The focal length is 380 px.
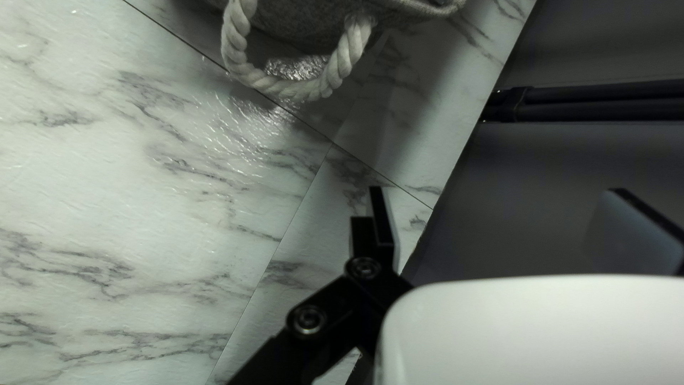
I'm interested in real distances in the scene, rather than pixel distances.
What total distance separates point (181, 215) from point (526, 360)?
0.284 m

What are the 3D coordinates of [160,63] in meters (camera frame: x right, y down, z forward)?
(-0.126, -0.097, 0.277)

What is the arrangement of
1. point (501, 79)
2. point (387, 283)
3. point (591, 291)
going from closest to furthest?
point (591, 291) → point (387, 283) → point (501, 79)

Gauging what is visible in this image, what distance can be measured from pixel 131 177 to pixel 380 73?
0.790ft

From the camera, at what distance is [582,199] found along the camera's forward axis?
34.8cm

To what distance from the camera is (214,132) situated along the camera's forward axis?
30.4cm

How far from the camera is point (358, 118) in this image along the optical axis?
14.37 inches

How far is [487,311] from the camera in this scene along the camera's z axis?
0.073 meters

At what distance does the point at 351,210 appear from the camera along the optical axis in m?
0.380

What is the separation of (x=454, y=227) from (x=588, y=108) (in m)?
0.180

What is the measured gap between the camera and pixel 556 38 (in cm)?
44.7

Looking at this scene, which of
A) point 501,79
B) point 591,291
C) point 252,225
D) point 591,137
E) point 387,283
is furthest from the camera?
point 501,79

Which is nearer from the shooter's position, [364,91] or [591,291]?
[591,291]

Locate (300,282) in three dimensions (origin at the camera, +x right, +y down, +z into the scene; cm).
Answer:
(-2.9, 8.5, 36.6)

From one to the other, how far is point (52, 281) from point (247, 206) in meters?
0.148

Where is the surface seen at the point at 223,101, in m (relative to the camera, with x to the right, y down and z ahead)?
(-0.086, -0.076, 0.303)

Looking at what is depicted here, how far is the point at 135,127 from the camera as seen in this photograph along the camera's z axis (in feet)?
0.906

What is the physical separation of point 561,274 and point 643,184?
100mm

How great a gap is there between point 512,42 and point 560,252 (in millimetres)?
258

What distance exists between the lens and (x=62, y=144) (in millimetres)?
257

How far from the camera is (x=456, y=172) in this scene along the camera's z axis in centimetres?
47.1

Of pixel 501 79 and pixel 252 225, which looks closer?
pixel 252 225

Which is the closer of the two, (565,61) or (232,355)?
(232,355)
